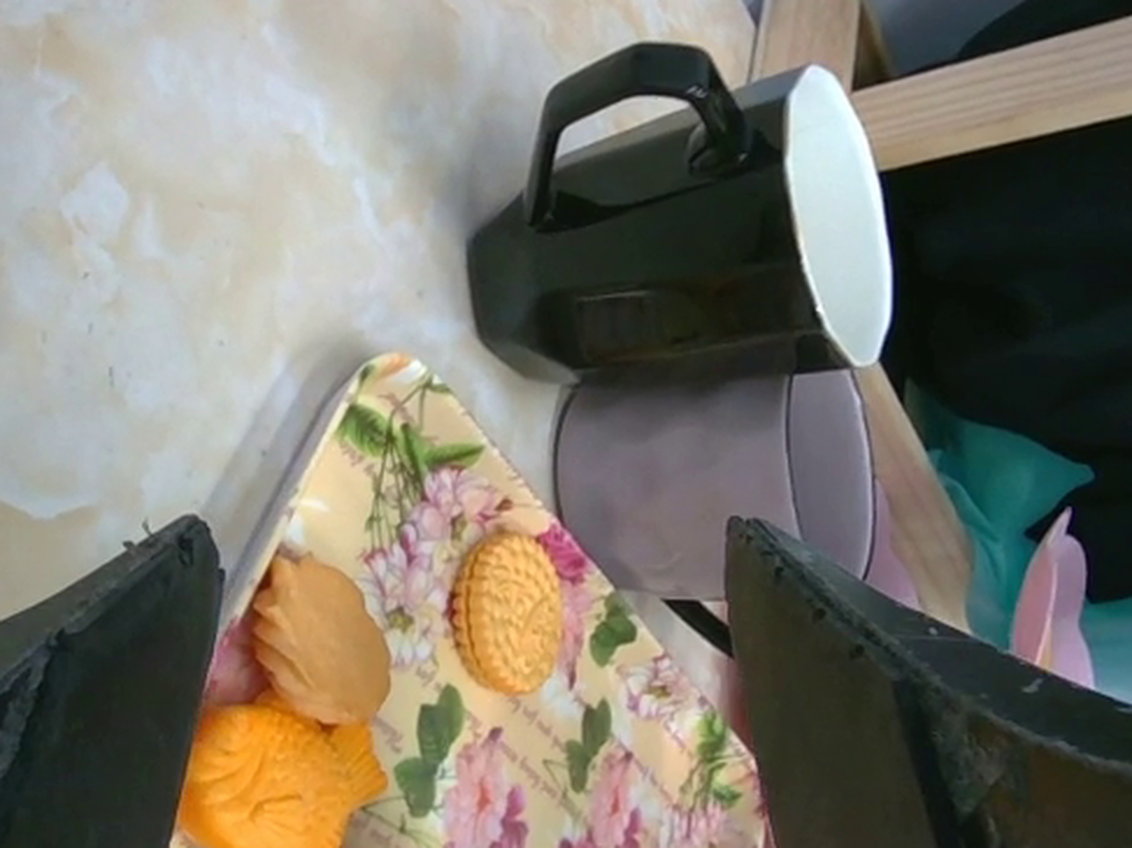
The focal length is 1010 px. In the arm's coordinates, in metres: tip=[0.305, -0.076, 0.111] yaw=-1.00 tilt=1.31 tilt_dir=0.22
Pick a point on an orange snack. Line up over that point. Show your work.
Orange snack: pixel (284, 774)
Spot straight below the gripper: (96, 583)
Offset right in the image: about 0.038 m
Offset up in the image: about -0.039 m
Image right, in the arm's axes = (cos(yaw), sin(yaw)) = (cos(-1.00), sin(-1.00)) = (0.540, -0.841)
Image up, in the arm's axes = (-sin(yaw), cos(yaw)) = (0.841, 0.540)
Move = offset right * image right + offset up * image up = 0.038 * (0.540, -0.841) + (-0.039) * (0.841, 0.540) = (-0.012, -0.053) m
Goal = tip + move = (0.305, -0.076) + (-0.012, -0.053) = (0.293, -0.129) m
Distance to move = sqrt((-0.012)^2 + (-0.053)^2) = 0.054 m
Lined up before moving (within 0.02 m)? 0.054 >= 0.02, so no
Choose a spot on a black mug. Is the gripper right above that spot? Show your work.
Black mug: pixel (682, 261)
Spot straight below the gripper: (96, 583)
Offset right in the image: about 0.112 m
Offset up in the image: about 0.089 m
Image right, in the arm's axes = (cos(yaw), sin(yaw)) = (cos(-1.00), sin(-1.00)) = (0.540, -0.841)
Image up, in the arm's axes = (-sin(yaw), cos(yaw)) = (0.841, 0.540)
Move = offset right * image right + offset up * image up = 0.112 * (0.540, -0.841) + 0.089 * (0.841, 0.540) = (0.135, -0.046) m
Goal = tip + move = (0.305, -0.076) + (0.135, -0.046) = (0.440, -0.122) m
Distance to move = sqrt(0.135^2 + (-0.046)^2) = 0.143 m
Lined up (within 0.02 m)? 0.143 >= 0.02, so no
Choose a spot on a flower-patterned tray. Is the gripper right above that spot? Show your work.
Flower-patterned tray: pixel (566, 814)
Spot straight below the gripper: (96, 583)
Offset right in the image: about 0.178 m
Offset up in the image: about -0.061 m
Image right, in the arm's axes = (cos(yaw), sin(yaw)) = (cos(-1.00), sin(-1.00)) = (0.540, -0.841)
Image up, in the arm's axes = (-sin(yaw), cos(yaw)) = (0.841, 0.540)
Move = offset right * image right + offset up * image up = 0.178 * (0.540, -0.841) + (-0.061) * (0.841, 0.540) = (0.045, -0.183) m
Goal = tip + move = (0.305, -0.076) + (0.045, -0.183) = (0.350, -0.259) m
Distance to move = sqrt(0.045^2 + (-0.183)^2) = 0.188 m
Lined up (within 0.02 m)? 0.188 >= 0.02, so no
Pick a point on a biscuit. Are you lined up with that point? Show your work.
Biscuit: pixel (505, 586)
Spot straight below the gripper: (96, 583)
Offset right in the image: about 0.127 m
Offset up in the image: about 0.009 m
Image right, in the arm's axes = (cos(yaw), sin(yaw)) = (cos(-1.00), sin(-1.00)) = (0.540, -0.841)
Image up, in the arm's axes = (-sin(yaw), cos(yaw)) = (0.841, 0.540)
Move = offset right * image right + offset up * image up = 0.127 * (0.540, -0.841) + 0.009 * (0.841, 0.540) = (0.076, -0.102) m
Goal = tip + move = (0.305, -0.076) + (0.076, -0.102) = (0.381, -0.178) m
Distance to move = sqrt(0.076^2 + (-0.102)^2) = 0.127 m
Lined up (within 0.02 m)? 0.127 >= 0.02, so no
